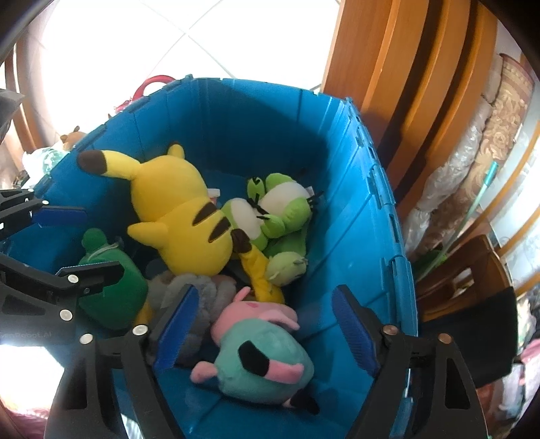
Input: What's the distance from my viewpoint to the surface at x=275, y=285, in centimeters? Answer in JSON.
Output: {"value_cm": 34.7}
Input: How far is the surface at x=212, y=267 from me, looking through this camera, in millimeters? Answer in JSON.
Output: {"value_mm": 288}
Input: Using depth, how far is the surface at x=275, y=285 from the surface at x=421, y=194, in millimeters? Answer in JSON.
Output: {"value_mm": 699}
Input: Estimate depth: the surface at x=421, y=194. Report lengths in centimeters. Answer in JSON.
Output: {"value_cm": 63.6}
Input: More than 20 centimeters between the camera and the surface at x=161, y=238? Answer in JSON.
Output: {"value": true}
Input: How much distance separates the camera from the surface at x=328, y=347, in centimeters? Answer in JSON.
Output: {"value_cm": 17.7}
